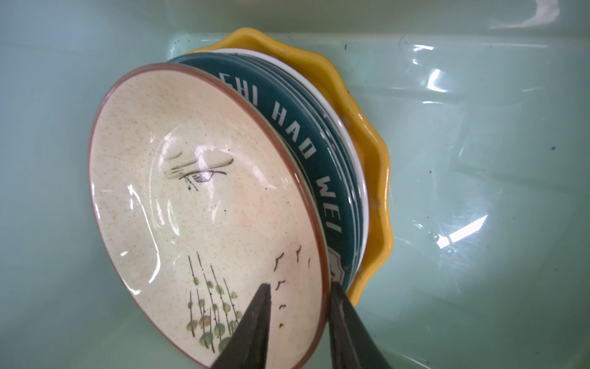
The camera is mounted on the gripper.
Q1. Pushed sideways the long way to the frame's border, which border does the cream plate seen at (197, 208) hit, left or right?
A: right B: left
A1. A

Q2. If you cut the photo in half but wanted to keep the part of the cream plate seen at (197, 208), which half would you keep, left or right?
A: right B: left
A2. B

